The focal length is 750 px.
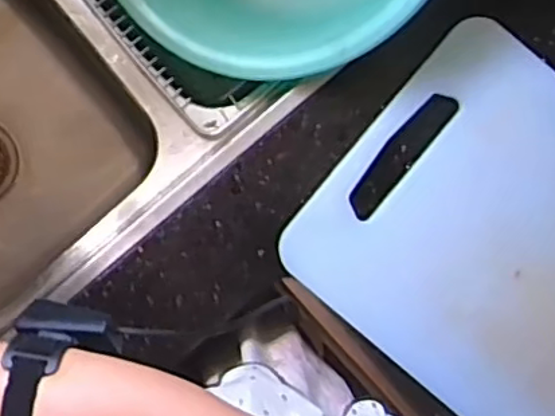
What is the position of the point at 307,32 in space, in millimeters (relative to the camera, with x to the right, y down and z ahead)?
(25, -156, 665)

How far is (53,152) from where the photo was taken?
0.89 metres

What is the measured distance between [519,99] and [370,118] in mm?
134

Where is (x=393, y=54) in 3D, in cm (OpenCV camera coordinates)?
(10.3, -14.0, 68.8)

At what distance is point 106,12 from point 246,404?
40.1 centimetres

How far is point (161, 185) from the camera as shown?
2.386 ft

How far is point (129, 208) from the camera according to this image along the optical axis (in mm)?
726

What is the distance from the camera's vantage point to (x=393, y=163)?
2.307ft

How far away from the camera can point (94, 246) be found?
0.70 m

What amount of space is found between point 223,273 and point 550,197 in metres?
0.30

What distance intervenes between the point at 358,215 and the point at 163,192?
18.5 cm

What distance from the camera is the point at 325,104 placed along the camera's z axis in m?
0.69

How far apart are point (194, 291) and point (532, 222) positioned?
1.031ft

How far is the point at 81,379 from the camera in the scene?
44.0 cm

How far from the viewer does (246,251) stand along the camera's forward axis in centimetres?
68.4

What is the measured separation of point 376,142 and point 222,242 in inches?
6.65

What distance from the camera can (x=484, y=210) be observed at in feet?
2.32

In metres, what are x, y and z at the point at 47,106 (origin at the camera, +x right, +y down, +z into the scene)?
(-0.280, -0.124, 0.886)
